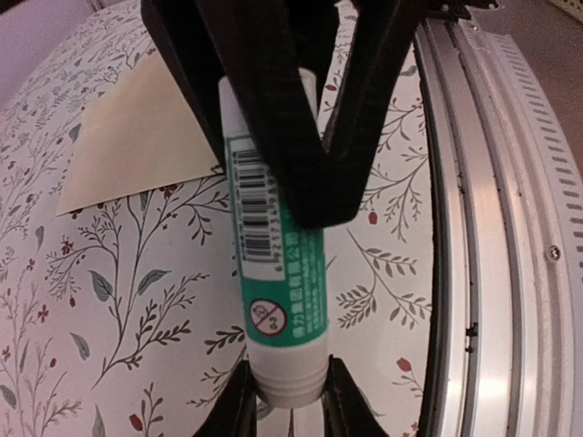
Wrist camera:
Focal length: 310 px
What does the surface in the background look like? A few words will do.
Pale, with a leafy vine pattern
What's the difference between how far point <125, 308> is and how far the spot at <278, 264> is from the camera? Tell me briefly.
My estimate is 0.109m.
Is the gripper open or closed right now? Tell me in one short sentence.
The gripper is closed on a white and green tube-shaped item.
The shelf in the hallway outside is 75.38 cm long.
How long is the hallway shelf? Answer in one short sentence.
The hallway shelf is 75.38 cm long.
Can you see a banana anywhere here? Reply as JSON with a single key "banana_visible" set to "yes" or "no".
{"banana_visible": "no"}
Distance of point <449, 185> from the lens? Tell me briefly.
Roughly 0.187m from the viewpoint.
